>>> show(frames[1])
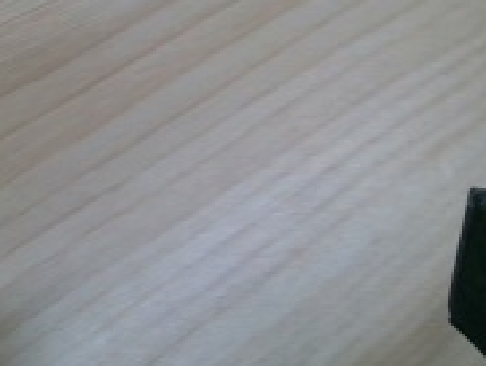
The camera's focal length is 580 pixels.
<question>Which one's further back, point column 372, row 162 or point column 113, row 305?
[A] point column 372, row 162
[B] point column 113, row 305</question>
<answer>A</answer>
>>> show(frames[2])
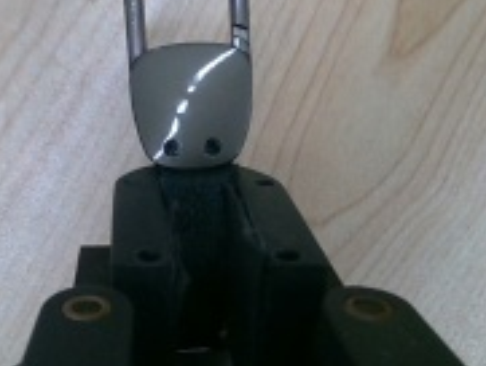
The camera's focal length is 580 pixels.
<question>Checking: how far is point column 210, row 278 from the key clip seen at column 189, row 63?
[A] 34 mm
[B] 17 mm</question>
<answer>A</answer>
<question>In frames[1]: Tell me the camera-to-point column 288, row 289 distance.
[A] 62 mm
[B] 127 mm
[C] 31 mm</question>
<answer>B</answer>
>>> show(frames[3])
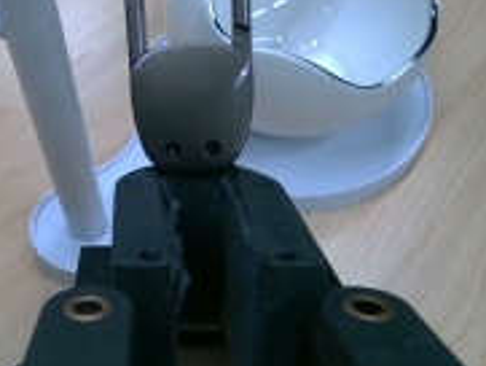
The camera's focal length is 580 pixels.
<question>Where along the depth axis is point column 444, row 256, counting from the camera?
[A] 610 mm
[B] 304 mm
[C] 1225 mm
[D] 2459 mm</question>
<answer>B</answer>
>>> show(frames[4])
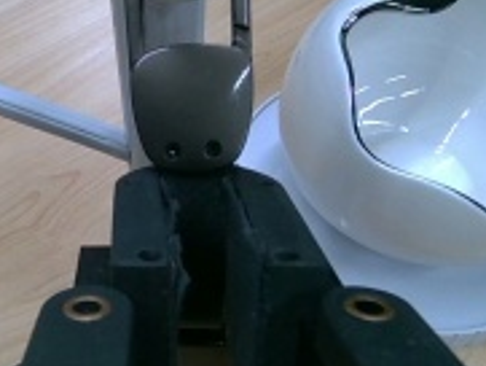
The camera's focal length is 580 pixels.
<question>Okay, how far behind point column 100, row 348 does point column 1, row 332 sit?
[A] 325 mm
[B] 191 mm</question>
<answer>B</answer>
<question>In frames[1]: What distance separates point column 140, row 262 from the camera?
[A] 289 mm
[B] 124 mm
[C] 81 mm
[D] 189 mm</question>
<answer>B</answer>
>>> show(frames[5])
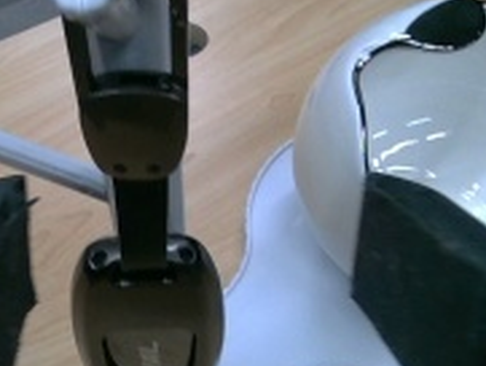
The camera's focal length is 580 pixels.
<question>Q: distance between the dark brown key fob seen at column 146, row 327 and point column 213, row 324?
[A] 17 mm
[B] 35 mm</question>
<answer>A</answer>
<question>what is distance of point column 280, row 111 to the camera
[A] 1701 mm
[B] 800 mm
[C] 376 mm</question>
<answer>C</answer>
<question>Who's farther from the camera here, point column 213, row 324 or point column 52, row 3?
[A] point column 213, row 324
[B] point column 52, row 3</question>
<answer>B</answer>
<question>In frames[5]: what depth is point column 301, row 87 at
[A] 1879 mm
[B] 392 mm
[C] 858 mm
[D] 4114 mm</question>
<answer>B</answer>
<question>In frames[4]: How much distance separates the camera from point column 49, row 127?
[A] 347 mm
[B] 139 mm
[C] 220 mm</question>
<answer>B</answer>
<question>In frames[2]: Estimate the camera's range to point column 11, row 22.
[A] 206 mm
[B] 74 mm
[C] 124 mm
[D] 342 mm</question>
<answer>C</answer>
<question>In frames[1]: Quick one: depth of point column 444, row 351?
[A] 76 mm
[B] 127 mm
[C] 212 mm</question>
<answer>B</answer>
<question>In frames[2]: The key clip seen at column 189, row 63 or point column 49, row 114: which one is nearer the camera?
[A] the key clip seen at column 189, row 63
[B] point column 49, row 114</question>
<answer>A</answer>
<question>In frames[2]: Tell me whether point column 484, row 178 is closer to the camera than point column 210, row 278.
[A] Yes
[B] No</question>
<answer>B</answer>
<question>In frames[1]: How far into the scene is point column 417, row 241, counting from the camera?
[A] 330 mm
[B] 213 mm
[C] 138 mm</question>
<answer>C</answer>
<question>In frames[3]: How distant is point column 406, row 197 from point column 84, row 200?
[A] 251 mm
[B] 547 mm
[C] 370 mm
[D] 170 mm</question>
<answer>D</answer>
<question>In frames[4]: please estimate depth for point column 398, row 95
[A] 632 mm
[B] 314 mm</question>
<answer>B</answer>
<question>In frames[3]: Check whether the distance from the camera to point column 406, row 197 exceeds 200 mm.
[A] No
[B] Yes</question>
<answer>B</answer>
